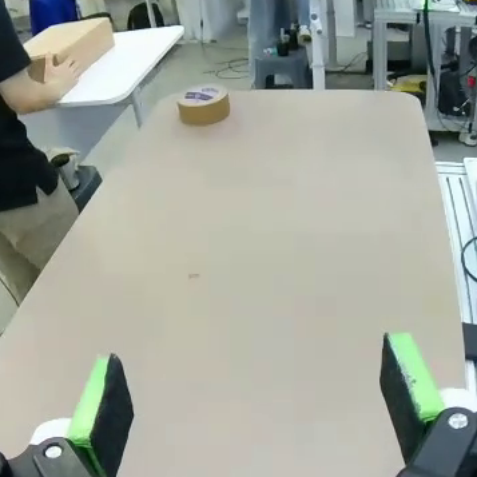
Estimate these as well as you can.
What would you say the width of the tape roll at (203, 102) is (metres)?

About 0.103 m.

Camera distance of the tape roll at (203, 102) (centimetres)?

About 95.1 cm.

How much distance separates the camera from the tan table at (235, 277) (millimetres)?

About 640 mm.

